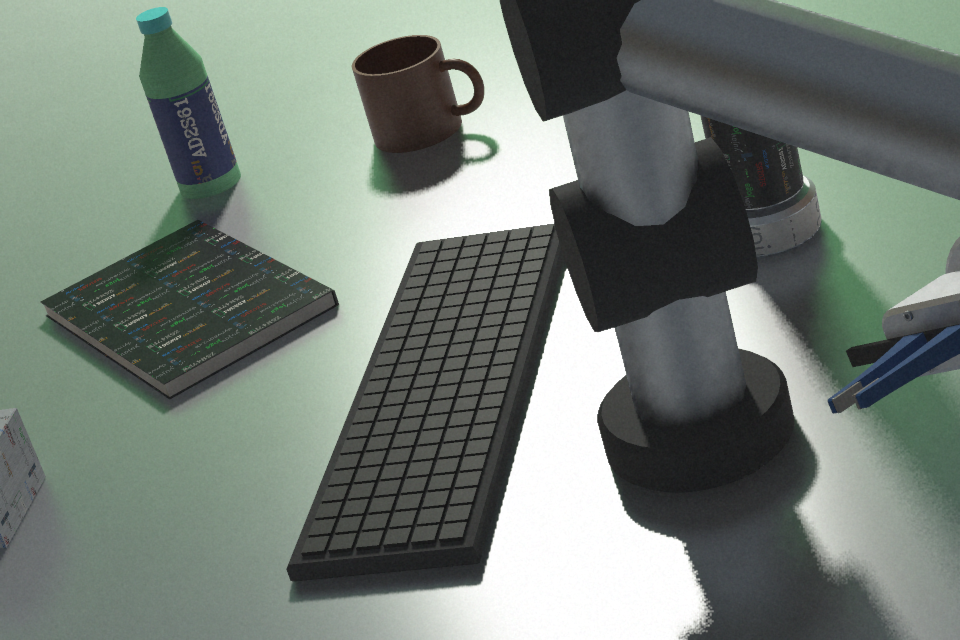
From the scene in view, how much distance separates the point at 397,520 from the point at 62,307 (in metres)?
0.529

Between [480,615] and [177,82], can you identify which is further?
[177,82]

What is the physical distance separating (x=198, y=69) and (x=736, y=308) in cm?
61.7

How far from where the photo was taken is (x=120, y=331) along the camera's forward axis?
1.745 meters

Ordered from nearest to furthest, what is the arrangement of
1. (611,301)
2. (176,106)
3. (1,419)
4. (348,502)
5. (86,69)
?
(611,301) < (348,502) < (1,419) < (176,106) < (86,69)

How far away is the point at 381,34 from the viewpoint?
2224 millimetres

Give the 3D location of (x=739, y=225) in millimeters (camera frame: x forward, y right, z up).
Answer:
(1307, 159, 58)

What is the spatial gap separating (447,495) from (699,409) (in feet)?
0.583

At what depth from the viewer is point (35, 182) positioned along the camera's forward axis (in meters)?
2.110

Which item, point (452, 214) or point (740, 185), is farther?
point (452, 214)

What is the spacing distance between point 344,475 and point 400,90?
0.552 meters

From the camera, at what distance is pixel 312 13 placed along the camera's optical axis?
2332 mm

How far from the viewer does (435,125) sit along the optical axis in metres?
1.941

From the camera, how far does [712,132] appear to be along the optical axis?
5.199 ft

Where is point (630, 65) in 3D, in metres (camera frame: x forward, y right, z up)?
(1.221, 0.086, 0.146)

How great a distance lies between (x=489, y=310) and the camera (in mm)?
1616

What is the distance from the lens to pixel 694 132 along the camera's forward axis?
183.5cm
